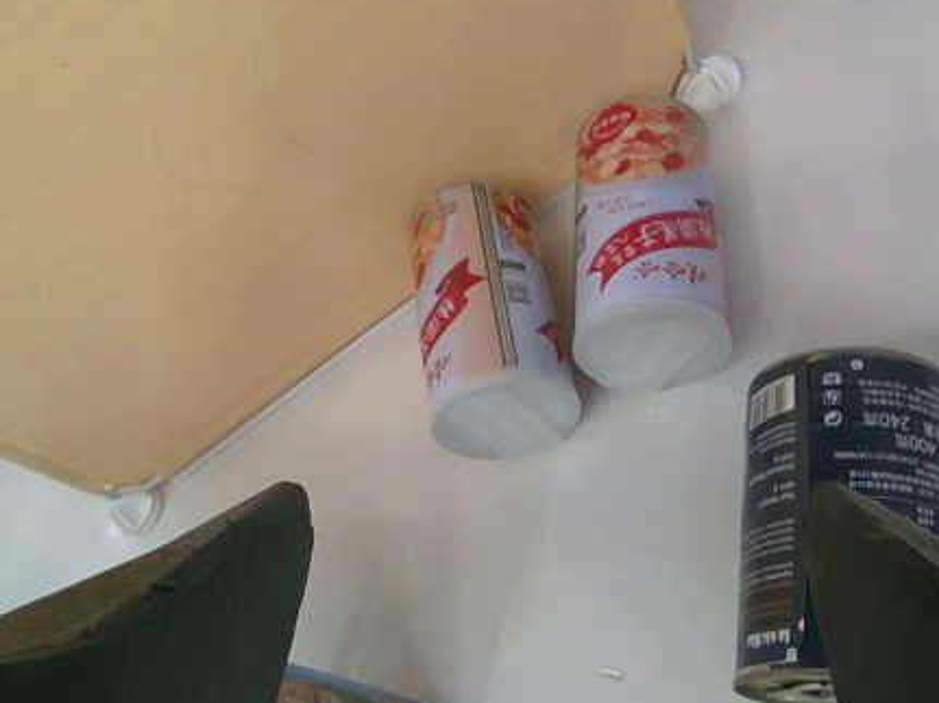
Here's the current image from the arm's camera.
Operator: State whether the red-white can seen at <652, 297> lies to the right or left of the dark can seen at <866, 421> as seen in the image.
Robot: Left.
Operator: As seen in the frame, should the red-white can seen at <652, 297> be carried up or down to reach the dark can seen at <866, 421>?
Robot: Down.
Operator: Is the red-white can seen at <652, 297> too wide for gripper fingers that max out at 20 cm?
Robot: No.
